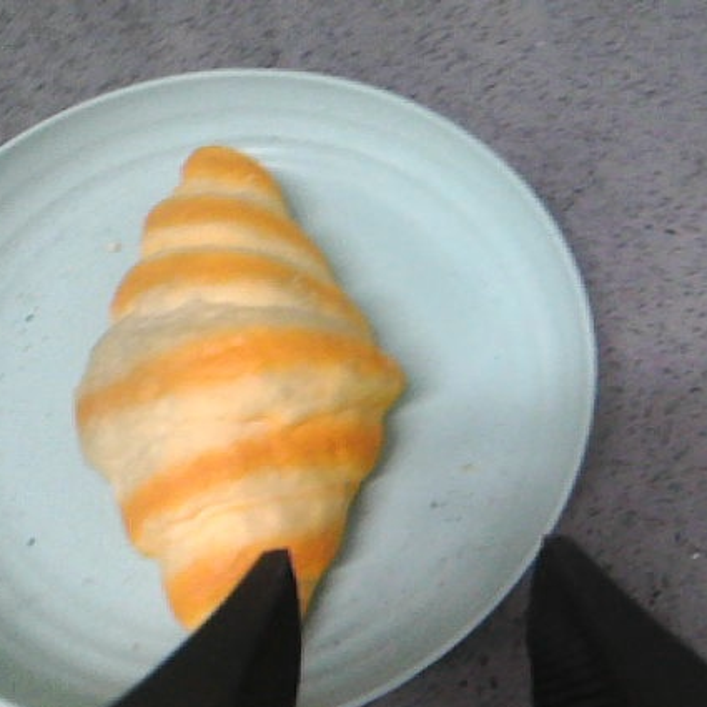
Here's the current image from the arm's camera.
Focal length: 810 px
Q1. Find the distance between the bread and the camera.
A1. That's 195 millimeters.

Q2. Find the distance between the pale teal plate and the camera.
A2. That's 265 millimeters.

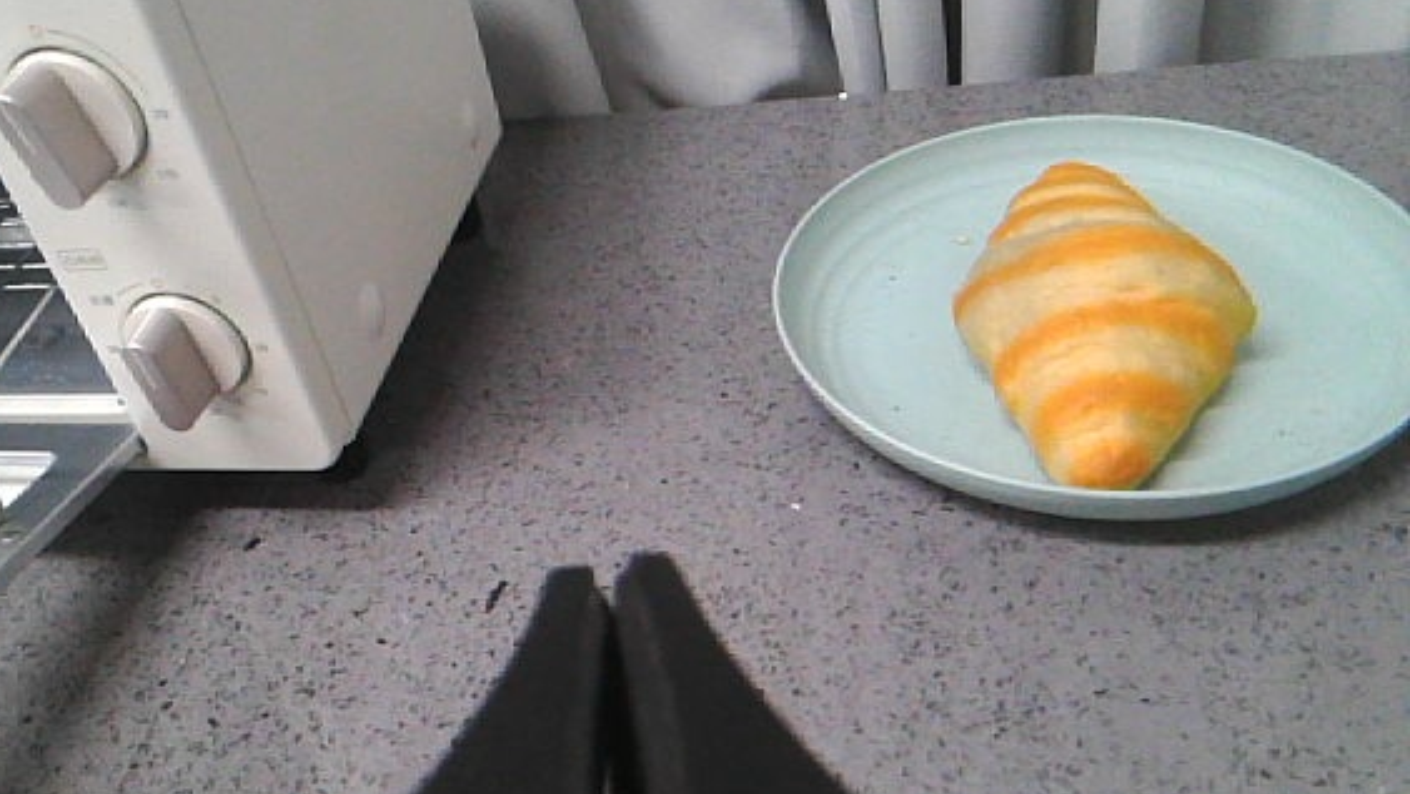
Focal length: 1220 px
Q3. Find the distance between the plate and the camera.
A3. That's 445 millimeters.

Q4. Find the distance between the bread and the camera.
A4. That's 348 millimeters.

